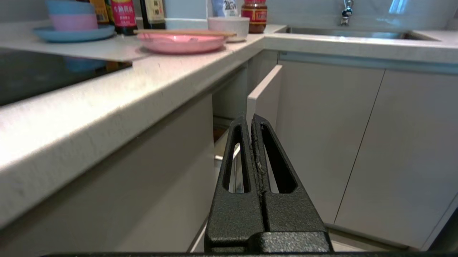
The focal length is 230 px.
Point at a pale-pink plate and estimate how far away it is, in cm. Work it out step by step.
Position in the image: (161, 43)
Opposite edges: (142, 43), (223, 45)
Size in pixels = √((223 - 142)² + (45 - 43)²) = 81 px
Actual size ≈ 16.6 cm
Distance from the camera = focal length · actual size / size in pixels = 230 · 16.6 / 81 = 47.1 cm
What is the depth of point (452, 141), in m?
0.708
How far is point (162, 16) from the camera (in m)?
0.787
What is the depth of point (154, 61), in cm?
42.1
